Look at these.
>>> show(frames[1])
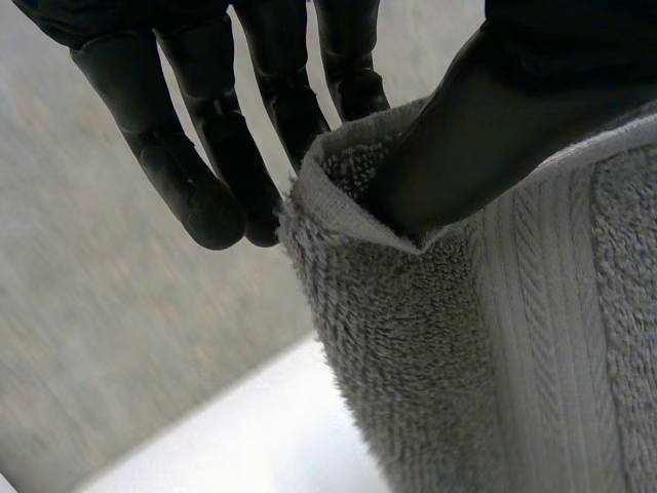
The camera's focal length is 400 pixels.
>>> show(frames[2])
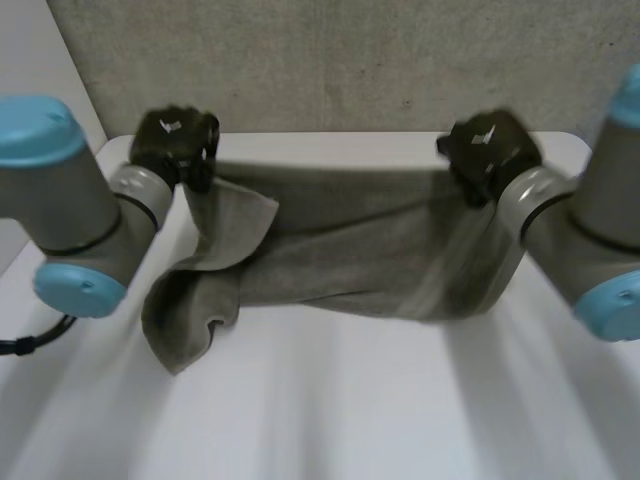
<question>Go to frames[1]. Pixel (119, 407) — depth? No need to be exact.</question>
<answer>54 centimeters</answer>
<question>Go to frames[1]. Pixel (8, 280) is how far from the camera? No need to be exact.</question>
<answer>50 centimeters</answer>
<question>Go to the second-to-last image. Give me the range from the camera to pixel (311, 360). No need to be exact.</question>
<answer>55 centimeters</answer>
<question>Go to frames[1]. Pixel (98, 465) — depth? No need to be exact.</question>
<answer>54 centimeters</answer>
